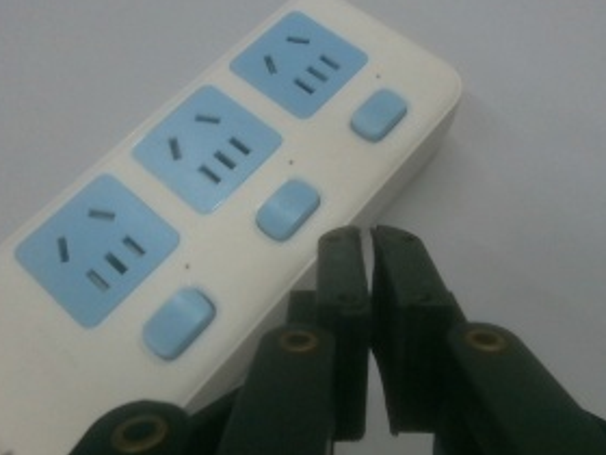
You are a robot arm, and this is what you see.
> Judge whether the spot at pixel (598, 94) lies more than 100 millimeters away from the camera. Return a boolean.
True
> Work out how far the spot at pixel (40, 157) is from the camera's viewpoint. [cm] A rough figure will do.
Approx. 18 centimeters.
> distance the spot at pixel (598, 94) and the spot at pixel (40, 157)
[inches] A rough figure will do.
Approx. 9 inches.
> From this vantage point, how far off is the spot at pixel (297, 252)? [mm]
Approx. 130 millimeters.
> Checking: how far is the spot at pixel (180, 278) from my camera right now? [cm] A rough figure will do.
Approx. 13 centimeters.
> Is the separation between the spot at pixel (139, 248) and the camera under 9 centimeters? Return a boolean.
False
